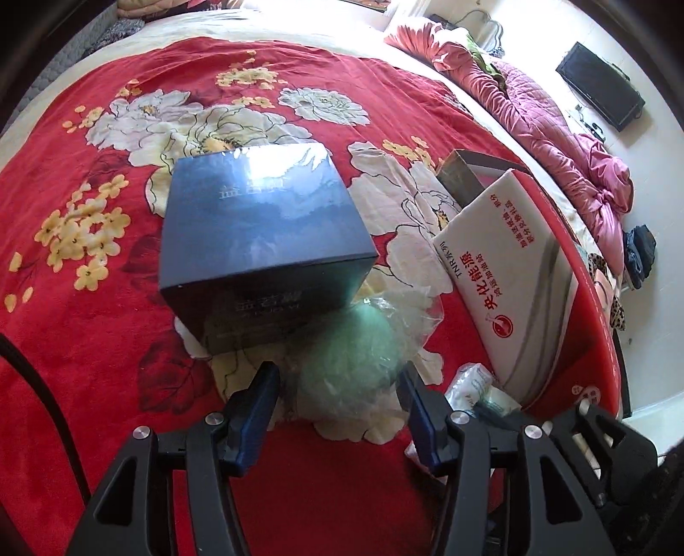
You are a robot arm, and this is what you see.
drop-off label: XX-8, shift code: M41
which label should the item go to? XX-8
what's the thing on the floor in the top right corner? a black flat screen
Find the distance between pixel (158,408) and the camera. 96 mm
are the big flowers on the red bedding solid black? No, the big flowers are mostly white or cream.
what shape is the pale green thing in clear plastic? roughly round, like a ball
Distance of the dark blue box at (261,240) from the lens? 82 mm
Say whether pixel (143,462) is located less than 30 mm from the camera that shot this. nope
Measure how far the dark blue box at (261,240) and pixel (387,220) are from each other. 122 mm
